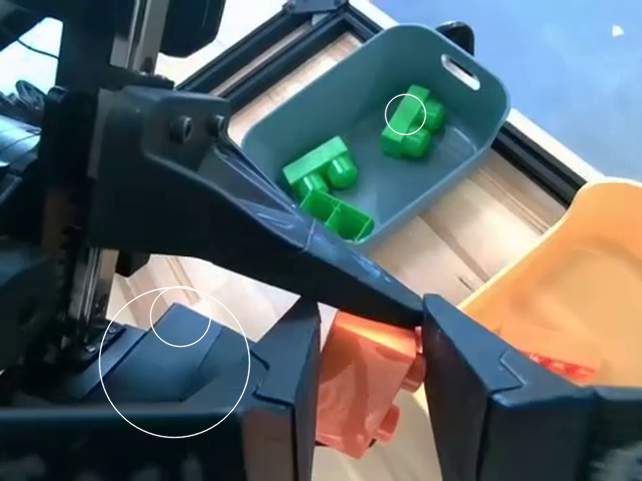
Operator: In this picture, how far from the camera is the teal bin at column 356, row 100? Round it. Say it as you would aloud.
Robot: forty-two centimetres
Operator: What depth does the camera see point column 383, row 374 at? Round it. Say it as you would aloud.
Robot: ten centimetres
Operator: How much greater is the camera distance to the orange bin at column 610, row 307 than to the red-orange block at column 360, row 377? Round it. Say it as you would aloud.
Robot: twenty-two centimetres
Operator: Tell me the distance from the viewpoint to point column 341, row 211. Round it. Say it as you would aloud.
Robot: thirty-seven centimetres
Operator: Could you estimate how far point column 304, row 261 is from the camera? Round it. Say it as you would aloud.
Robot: ten centimetres
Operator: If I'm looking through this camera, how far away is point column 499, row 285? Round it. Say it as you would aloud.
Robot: thirty-one centimetres
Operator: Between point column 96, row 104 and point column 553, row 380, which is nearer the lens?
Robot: point column 553, row 380
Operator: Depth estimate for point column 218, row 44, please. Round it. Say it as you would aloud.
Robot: fifty centimetres
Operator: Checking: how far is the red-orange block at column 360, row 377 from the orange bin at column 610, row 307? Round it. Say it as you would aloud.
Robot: thirty centimetres
